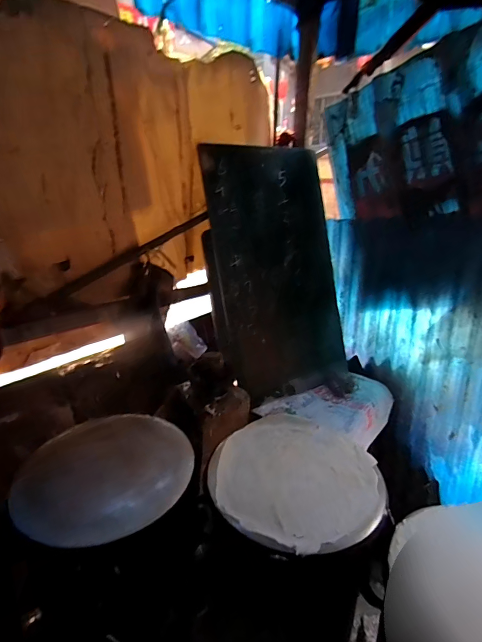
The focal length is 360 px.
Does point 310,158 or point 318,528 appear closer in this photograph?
point 318,528

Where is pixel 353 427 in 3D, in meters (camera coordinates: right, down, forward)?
(0.372, 0.354, 1.200)

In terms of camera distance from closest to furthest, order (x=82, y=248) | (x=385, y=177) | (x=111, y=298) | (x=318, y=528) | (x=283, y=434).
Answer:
(x=318, y=528), (x=283, y=434), (x=82, y=248), (x=111, y=298), (x=385, y=177)

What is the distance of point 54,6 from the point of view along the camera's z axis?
79.0 centimetres

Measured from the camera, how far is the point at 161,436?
0.89 meters

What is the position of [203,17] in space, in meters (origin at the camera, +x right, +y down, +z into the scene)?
(-0.114, -0.926, 1.103)

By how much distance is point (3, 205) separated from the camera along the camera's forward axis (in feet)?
2.73

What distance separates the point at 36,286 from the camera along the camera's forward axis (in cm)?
96.9

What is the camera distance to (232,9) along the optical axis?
116.0 centimetres

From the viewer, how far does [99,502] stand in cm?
71.7

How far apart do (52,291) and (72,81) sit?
52.7 centimetres

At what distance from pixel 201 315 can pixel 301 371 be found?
1.432ft

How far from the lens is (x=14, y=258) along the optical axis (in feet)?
2.93

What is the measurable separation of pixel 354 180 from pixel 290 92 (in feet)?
1.37

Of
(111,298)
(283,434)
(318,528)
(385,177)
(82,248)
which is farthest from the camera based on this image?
(385,177)

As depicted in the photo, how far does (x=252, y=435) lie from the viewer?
36.27 inches

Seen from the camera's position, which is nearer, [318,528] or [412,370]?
[318,528]

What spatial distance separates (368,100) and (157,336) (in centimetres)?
106.8

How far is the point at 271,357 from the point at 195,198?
0.63m

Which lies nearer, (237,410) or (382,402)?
(237,410)

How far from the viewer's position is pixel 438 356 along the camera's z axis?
1.26 meters

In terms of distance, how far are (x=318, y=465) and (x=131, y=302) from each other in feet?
2.43

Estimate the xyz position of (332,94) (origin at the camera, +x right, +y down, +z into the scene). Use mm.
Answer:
(336, -829, 1324)
